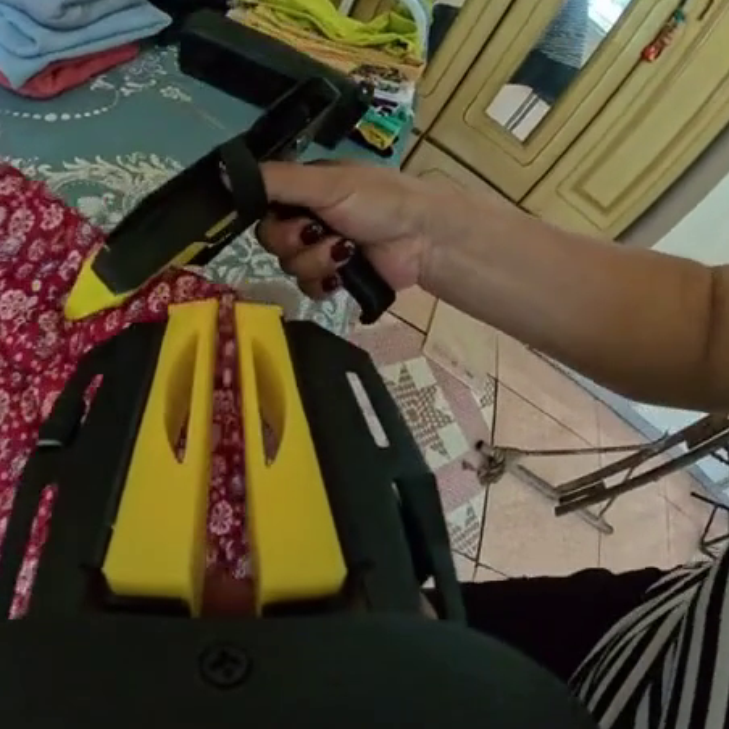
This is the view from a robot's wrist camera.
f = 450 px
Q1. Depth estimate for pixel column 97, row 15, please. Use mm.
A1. 465 millimetres.

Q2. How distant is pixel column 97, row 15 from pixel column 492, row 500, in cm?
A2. 158.0 centimetres.

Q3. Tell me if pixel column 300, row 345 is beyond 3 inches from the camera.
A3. Yes.

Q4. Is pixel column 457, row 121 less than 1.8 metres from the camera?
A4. Yes.

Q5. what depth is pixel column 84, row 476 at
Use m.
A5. 0.067 metres.

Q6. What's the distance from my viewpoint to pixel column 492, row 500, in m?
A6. 1.442 metres.

